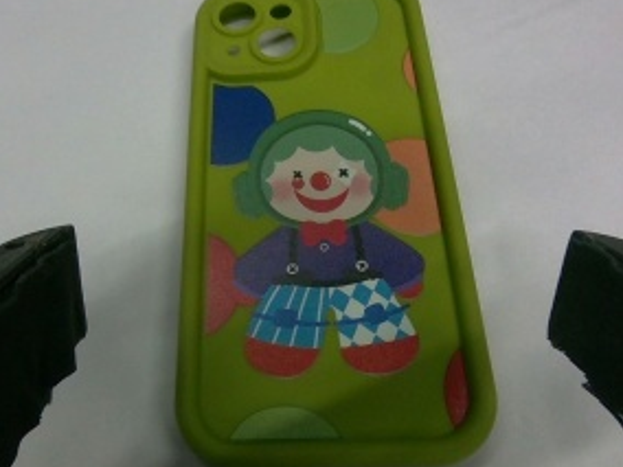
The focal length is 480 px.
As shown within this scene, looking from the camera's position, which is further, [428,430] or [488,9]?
[488,9]

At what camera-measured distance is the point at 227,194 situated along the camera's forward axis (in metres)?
0.135

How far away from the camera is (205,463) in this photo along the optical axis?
120mm

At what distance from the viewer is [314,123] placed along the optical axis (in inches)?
5.67

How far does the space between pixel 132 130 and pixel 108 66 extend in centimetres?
3.1

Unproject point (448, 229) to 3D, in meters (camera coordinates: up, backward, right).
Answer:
(0.001, -0.131, 0.036)

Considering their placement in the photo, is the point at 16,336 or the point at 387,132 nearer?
the point at 16,336

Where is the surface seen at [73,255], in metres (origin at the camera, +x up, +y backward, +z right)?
(-0.004, -0.081, -0.042)

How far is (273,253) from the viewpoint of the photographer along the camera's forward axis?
0.129 metres

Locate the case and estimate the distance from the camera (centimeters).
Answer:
(334, 229), 13.1 centimeters

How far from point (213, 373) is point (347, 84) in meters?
0.095

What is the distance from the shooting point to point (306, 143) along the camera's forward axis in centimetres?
14.1

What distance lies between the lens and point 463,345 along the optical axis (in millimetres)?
120

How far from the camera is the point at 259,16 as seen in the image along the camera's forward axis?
0.519 ft

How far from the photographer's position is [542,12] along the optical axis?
175mm

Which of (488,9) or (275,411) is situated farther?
(488,9)

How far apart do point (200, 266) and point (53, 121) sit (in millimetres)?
83
